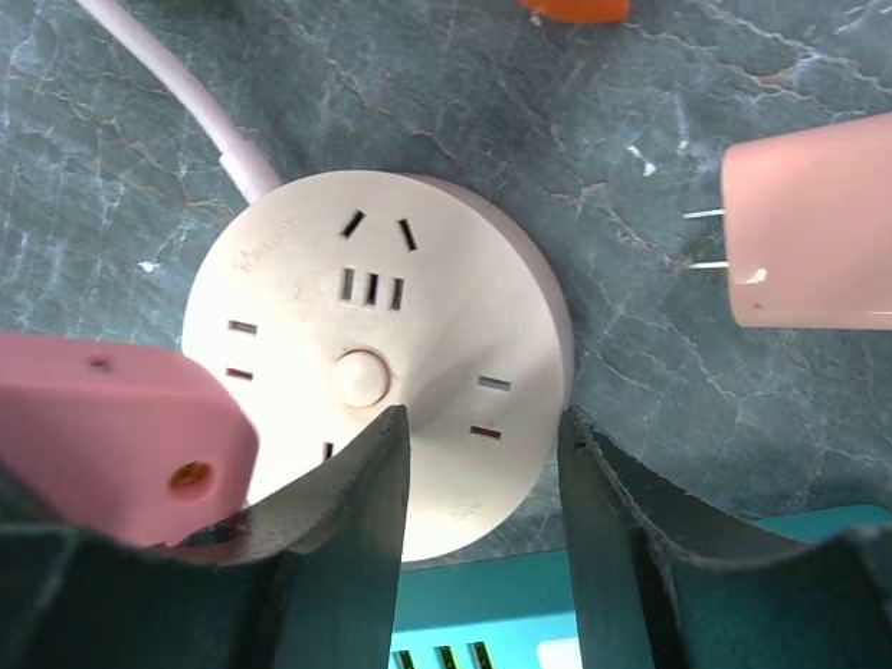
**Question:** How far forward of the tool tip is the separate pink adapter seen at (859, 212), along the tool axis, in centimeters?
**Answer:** 1.3 centimeters.

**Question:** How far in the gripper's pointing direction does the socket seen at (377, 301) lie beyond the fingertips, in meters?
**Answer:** 0.021 meters.

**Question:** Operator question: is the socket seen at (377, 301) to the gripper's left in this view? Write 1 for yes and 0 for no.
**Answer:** 1

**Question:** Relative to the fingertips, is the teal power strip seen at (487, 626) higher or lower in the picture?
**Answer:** Lower.

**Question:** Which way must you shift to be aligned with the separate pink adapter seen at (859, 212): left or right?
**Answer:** Right.

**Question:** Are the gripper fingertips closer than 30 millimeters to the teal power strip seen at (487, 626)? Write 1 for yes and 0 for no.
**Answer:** 0

